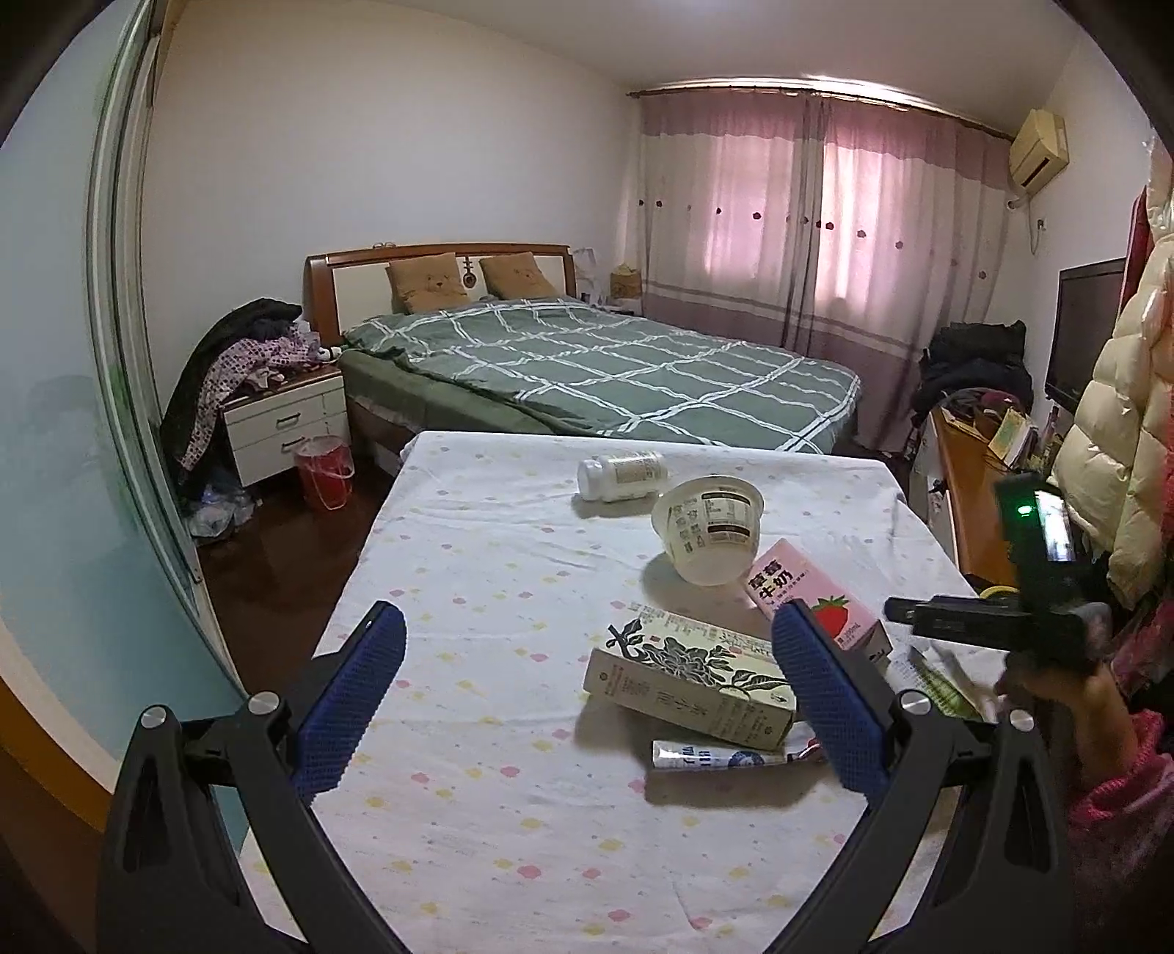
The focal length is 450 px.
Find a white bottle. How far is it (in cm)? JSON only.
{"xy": [621, 474], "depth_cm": 43.4}
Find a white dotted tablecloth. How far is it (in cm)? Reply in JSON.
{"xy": [514, 558], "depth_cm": 36.9}
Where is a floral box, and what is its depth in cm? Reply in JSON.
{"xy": [690, 679], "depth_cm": 21.6}
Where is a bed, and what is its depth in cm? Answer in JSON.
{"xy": [602, 368], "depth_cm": 162.6}
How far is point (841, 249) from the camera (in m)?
2.382
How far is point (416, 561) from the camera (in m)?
0.355
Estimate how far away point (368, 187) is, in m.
1.801
